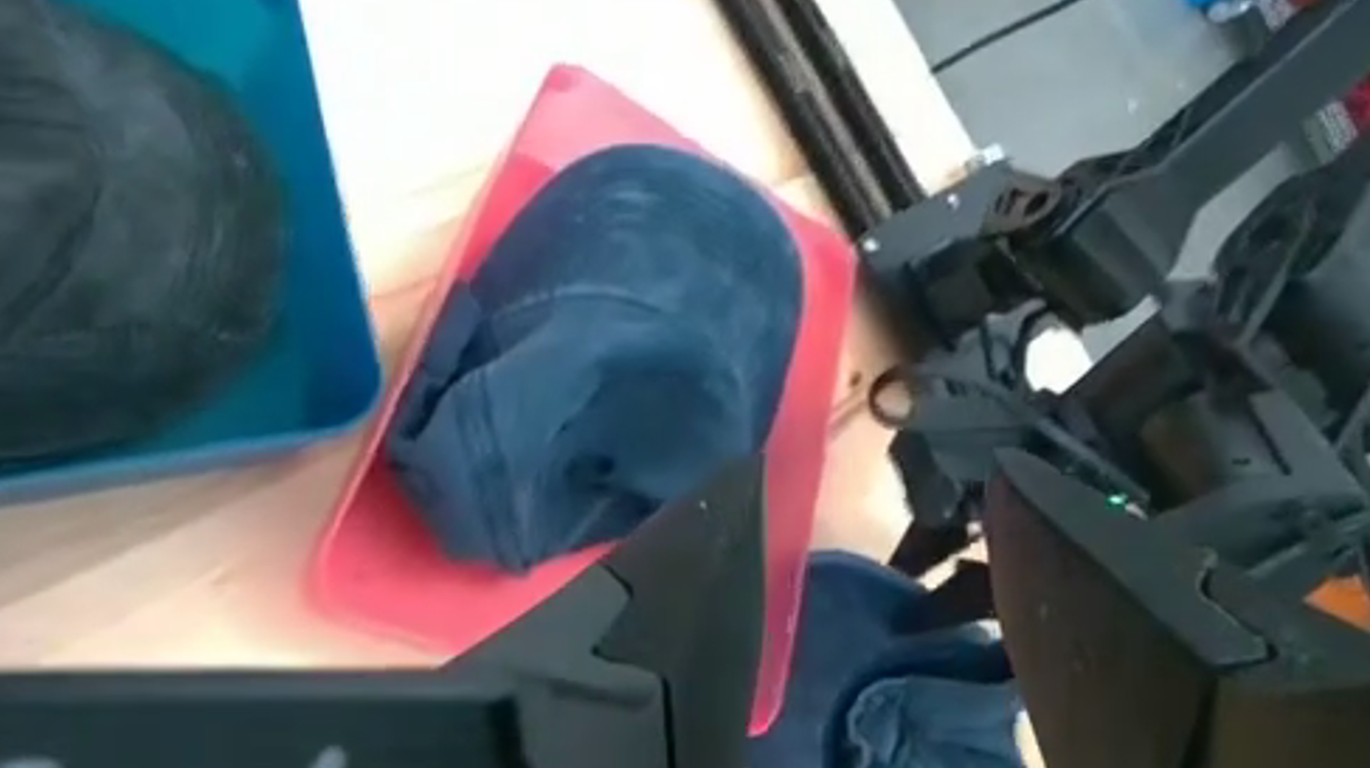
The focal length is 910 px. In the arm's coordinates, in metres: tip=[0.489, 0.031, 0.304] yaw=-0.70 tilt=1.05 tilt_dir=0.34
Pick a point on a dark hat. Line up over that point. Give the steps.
Dark hat: pixel (60, 189)
Going straight down, the gripper lands at: (243, 708)
Gap right in the image ≈ -0.097 m
Gap up in the image ≈ 0.110 m
Image right, in the arm's axes = (cos(yaw), sin(yaw)) = (cos(-0.70), sin(-0.70)) = (0.765, -0.644)
Image up, in the arm's axes = (-sin(yaw), cos(yaw)) = (0.644, 0.765)
Move = gap right × image right + gap up × image up = -0.097 × (0.765, -0.644) + 0.110 × (0.644, 0.765) = (-0.003, 0.147) m
New position = tip + move = (0.489, 0.031) + (-0.003, 0.147) = (0.486, 0.178) m
Length of the move = √((-0.003)² + 0.147²) = 0.147 m
Already lined up (within 0.02 m)? 0.147 ≥ 0.02, so no
